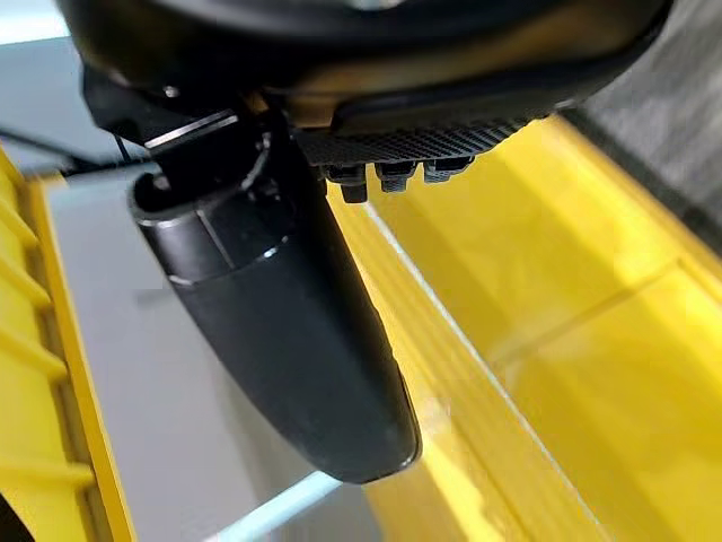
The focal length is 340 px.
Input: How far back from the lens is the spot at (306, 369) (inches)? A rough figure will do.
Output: Looks like 3 in.
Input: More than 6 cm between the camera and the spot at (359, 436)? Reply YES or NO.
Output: YES
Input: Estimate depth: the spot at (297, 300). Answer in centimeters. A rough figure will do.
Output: Somewhere near 6 cm.
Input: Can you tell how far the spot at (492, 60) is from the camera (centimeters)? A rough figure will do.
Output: 5 cm, roughly.
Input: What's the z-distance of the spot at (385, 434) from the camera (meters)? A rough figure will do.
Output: Somewhere near 0.08 m.
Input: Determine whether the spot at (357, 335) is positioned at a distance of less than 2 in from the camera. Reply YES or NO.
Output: NO
